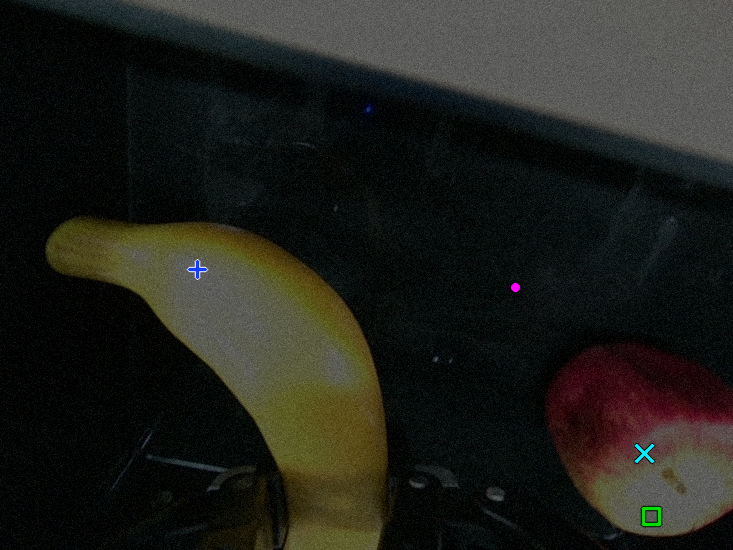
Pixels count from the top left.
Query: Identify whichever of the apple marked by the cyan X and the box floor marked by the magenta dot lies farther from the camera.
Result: the box floor
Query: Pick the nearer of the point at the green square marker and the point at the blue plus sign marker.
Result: the point at the blue plus sign marker
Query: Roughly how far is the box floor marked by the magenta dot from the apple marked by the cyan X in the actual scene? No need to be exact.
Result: 8 cm
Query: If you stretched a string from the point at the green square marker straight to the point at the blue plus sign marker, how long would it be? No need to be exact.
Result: 18 cm
